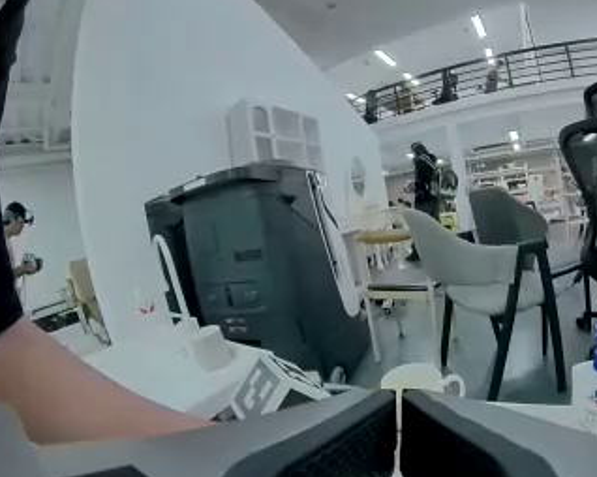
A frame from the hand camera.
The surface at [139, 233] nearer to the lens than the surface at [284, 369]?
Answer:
no
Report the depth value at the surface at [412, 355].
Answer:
1.31 metres
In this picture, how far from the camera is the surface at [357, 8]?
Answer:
5.37 metres
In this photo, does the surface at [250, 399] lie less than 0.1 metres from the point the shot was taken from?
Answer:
no
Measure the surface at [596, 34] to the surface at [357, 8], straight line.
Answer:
4.99 metres
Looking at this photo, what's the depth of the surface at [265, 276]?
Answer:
1.11 metres
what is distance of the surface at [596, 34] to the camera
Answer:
2.64 metres
